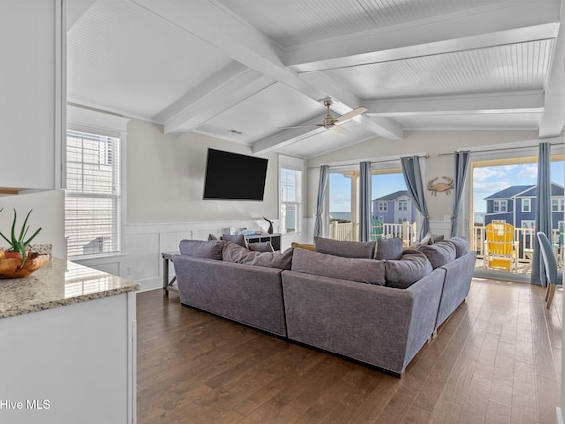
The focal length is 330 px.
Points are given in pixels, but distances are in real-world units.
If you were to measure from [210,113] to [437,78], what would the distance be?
2.85 metres

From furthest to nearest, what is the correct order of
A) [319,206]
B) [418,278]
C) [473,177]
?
[319,206], [473,177], [418,278]

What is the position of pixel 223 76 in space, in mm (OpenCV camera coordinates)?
(-689, -1582, 3885)

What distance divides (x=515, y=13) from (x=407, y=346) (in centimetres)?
256

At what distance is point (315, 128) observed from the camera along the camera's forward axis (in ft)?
19.5

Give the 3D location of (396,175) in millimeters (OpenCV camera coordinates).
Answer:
(2357, -760, 6924)

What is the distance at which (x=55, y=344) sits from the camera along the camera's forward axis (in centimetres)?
126

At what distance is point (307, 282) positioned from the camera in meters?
2.75

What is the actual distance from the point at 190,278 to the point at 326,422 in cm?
231

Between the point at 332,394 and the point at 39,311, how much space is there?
5.75 feet

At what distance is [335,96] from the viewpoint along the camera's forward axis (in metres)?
4.34

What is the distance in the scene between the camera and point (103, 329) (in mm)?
1391

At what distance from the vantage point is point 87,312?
135 centimetres

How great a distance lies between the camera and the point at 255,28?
2.99 meters

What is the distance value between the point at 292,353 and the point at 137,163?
3.55m

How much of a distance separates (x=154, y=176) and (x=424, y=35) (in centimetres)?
398

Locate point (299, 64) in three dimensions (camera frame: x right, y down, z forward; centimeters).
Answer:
(16, -146, 329)

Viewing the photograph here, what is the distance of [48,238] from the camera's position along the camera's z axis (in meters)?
2.84

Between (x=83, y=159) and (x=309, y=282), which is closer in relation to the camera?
(x=309, y=282)

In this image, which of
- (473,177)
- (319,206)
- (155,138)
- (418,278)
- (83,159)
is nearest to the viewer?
(418,278)

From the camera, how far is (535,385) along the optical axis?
231 cm

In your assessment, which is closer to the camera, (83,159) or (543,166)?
(83,159)
